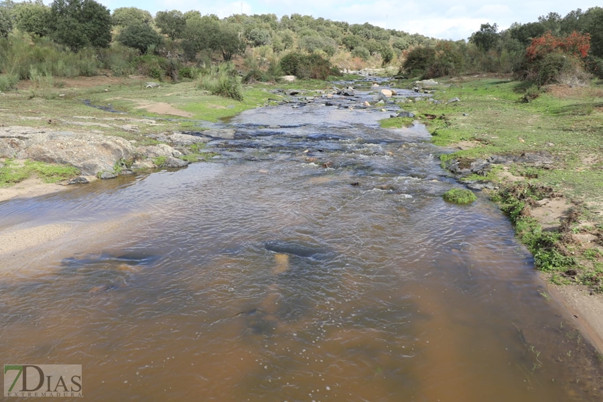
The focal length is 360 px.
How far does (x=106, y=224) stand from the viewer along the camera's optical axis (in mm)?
9156

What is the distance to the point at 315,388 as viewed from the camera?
4613 millimetres

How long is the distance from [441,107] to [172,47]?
45.1m

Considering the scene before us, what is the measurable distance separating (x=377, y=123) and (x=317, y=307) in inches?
714

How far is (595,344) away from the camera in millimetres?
5117

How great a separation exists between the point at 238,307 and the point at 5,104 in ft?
76.9

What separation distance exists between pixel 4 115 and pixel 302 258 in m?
18.1

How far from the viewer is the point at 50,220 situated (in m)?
9.34

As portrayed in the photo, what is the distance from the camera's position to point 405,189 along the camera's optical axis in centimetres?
1137

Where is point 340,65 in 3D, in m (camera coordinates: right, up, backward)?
(8.15, 28.08, -75.31)

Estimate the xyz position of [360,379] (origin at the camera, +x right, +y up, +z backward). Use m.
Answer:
(0.77, -2.33, -4.72)

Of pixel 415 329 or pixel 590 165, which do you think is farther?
pixel 590 165

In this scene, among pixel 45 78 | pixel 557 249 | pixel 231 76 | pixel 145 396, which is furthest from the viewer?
pixel 231 76

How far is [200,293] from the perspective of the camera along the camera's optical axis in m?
6.42

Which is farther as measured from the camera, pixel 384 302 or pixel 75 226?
pixel 75 226

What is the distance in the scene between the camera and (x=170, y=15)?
58594mm

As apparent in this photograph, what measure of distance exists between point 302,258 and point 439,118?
60.0ft

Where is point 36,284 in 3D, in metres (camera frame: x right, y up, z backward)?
(-4.86, -1.53, -6.64)

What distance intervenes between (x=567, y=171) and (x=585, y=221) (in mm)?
4068

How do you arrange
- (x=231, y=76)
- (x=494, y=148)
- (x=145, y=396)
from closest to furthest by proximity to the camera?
(x=145, y=396)
(x=494, y=148)
(x=231, y=76)

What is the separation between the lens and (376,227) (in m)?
8.84

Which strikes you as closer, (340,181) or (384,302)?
(384,302)

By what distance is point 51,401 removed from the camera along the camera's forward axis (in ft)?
14.8
